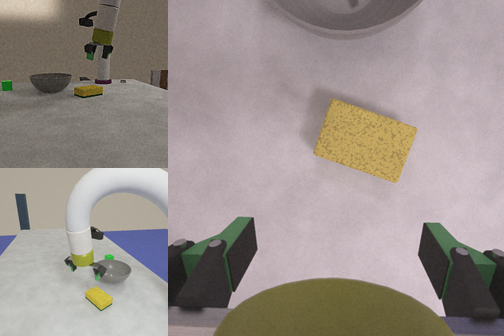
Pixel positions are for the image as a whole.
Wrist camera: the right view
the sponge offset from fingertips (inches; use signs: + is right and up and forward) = [1.0, 1.1, 4.8]
